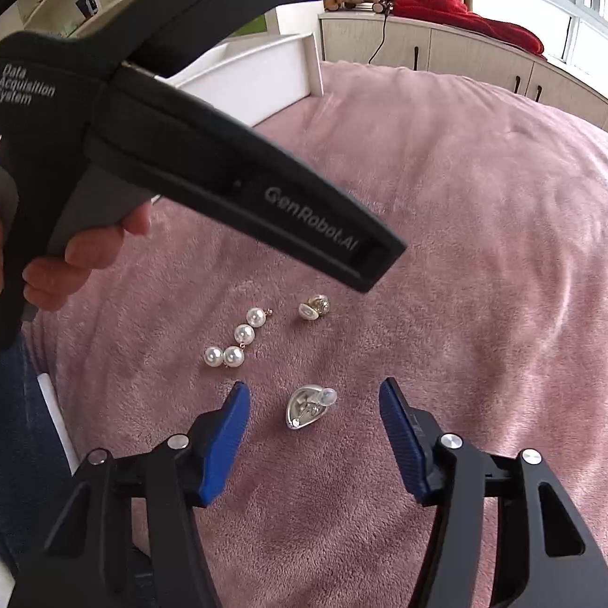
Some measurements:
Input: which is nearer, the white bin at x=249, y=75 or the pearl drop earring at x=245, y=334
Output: the pearl drop earring
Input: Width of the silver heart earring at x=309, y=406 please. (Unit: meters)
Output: 0.019 meters
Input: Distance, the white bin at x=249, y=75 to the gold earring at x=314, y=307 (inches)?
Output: 10.8 inches
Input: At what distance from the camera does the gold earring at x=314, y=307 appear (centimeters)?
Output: 16.8 centimeters
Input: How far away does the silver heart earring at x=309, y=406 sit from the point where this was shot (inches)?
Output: 5.4 inches
